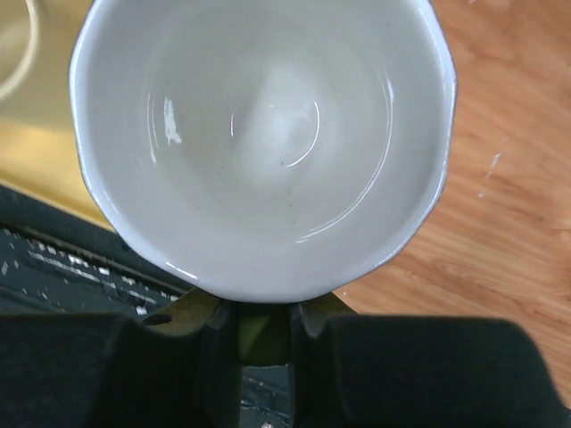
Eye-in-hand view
Operator: checking depth order, point <500, 309> or point <271, 359> nearer the camera?
A) point <271, 359> B) point <500, 309>
Robot: A
Operator: Which is the far one, point <409, 341> or point <301, 147>?
A) point <409, 341> B) point <301, 147>
Robot: B
Operator: I'm wondering how far point <409, 341> is from point <271, 359>.
A) 2.8 inches B) 1.5 inches
Robot: A
Operator: What distance separates point <376, 56> from the camera?
A) 7.7 inches B) 1.6 inches C) 3.5 inches D) 0.7 inches
Robot: C
Operator: Measure the straight-line distance from point <376, 56> to point <301, 147>.
A) 6.3 inches B) 1.4 inches C) 2.3 inches D) 3.8 inches
Robot: B
Operator: camera to point <159, 205> distance pls
A) 6.5 inches B) 11.8 inches C) 3.6 inches D) 21.5 inches
Robot: C
